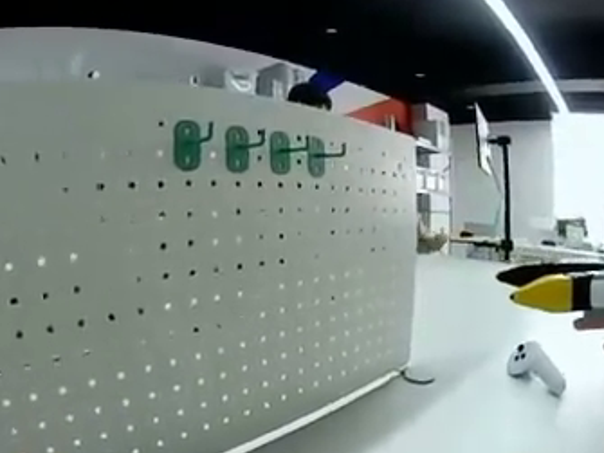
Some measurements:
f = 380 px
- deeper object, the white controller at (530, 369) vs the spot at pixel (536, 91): spot at pixel (536, 91)
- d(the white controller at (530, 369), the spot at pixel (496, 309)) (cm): 47
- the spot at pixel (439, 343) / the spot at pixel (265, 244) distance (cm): 49
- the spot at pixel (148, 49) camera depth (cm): 263
